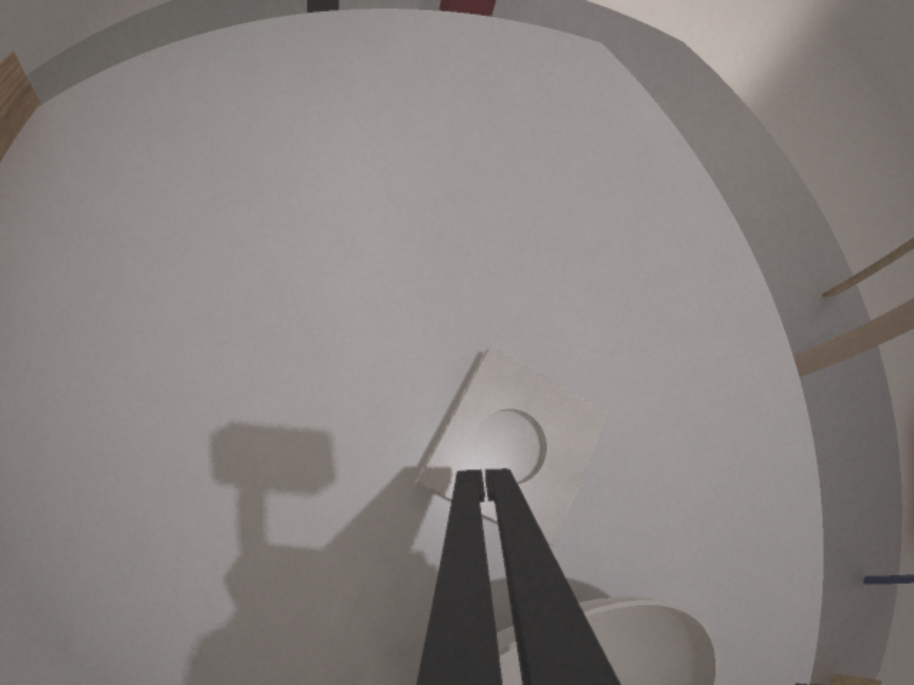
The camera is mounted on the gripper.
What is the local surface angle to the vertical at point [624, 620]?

Approximately 41°

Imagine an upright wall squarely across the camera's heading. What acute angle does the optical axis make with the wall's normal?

Approximately 67°

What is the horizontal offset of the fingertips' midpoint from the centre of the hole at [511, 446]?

Approximately 2.9 cm

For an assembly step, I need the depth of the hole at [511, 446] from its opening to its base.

Approximately 0.6 cm

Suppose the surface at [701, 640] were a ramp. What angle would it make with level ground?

Approximately 80°

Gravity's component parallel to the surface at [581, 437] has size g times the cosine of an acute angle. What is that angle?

Approximately 90°

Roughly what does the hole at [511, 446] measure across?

Approximately 3.8 cm

